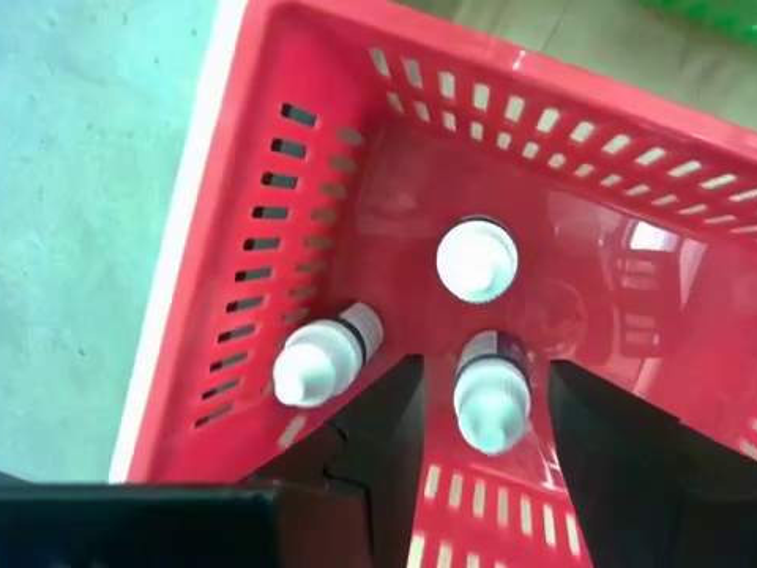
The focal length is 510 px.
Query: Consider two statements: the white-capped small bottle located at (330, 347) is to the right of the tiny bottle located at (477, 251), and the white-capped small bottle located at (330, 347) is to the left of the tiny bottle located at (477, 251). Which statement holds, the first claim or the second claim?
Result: the second claim
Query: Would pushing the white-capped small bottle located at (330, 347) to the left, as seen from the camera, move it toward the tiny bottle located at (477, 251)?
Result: no
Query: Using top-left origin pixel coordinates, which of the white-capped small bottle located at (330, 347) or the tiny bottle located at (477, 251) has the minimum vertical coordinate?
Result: the tiny bottle
